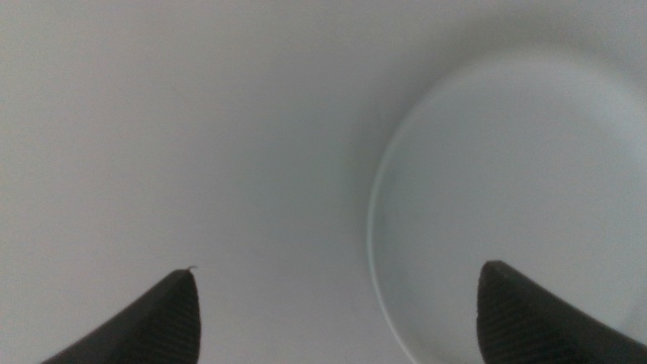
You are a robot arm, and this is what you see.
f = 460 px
Judge whether point <568, 152> lies more than 30cm away from the camera.
Answer:
No.
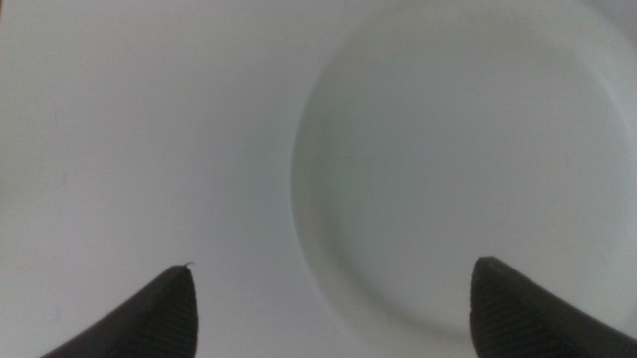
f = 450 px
Judge whether the white bowl at <468, 170> lies more than 40cm away from the camera.
Answer:
No.
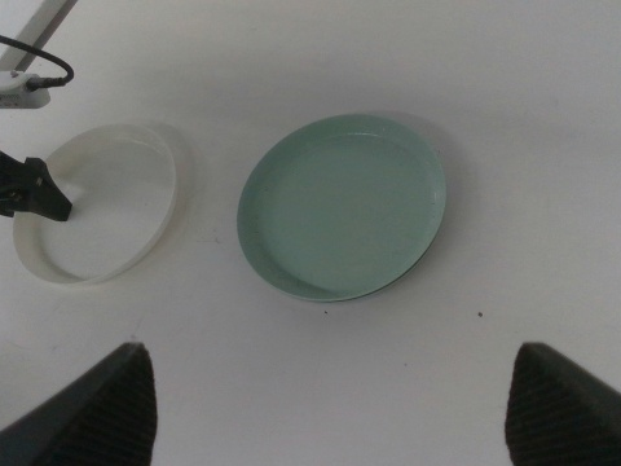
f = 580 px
Judge whether the green bowl at <343, 205> lies more than 100cm away from the camera.
Answer:
No.
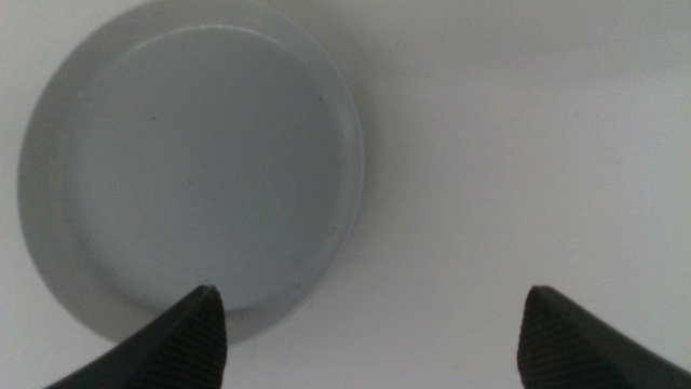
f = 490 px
Judge whether point <457, 164> lies more than 50cm away from the camera.
Answer:
No.
